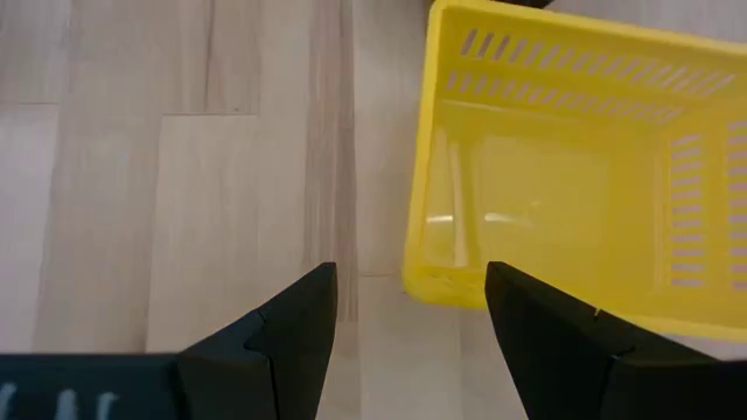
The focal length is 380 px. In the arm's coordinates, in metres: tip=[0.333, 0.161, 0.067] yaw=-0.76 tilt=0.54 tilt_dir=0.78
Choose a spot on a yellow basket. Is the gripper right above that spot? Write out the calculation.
Yellow basket: pixel (579, 184)
Going straight down, the gripper lands at: (408, 276)
Offset right in the image ≈ 0.095 m
Offset up in the image ≈ 0.047 m
Image right, in the arm's axes = (cos(yaw), sin(yaw)) = (cos(-0.76), sin(-0.76)) = (0.725, -0.689)
Image up, in the arm's axes = (-sin(yaw), cos(yaw)) = (0.689, 0.725)
Move = offset right × image right + offset up × image up = 0.095 × (0.725, -0.689) + 0.047 × (0.689, 0.725) = (0.101, -0.031) m
Target = tip + move = (0.333, 0.161) + (0.101, -0.031) = (0.434, 0.130) m
Length of the move = √(0.101² + (-0.031)²) = 0.106 m
Lined up (within 0.02 m)? 0.106 ≥ 0.02, so no
